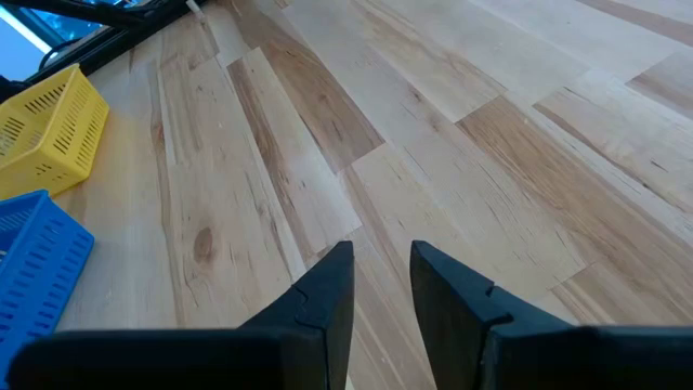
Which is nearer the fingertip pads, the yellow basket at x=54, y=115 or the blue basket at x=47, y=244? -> blue basket
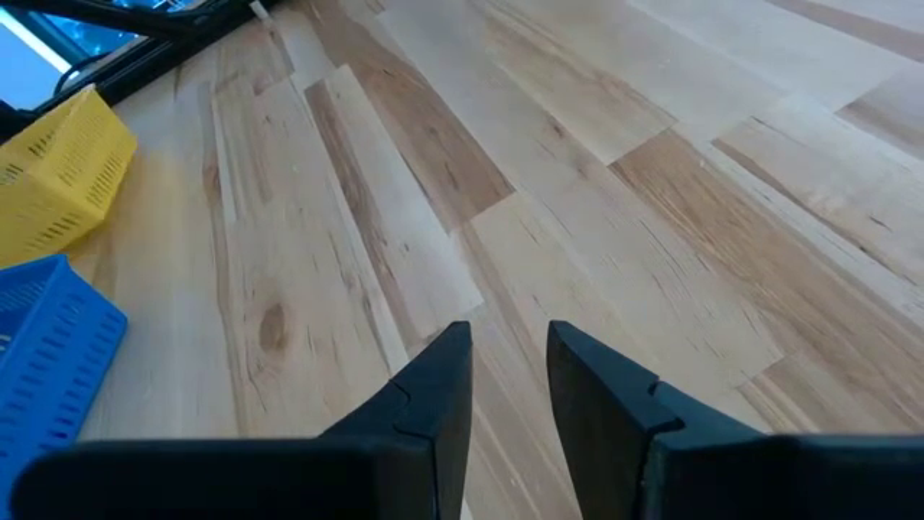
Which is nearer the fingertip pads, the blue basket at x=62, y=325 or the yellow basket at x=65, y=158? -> blue basket
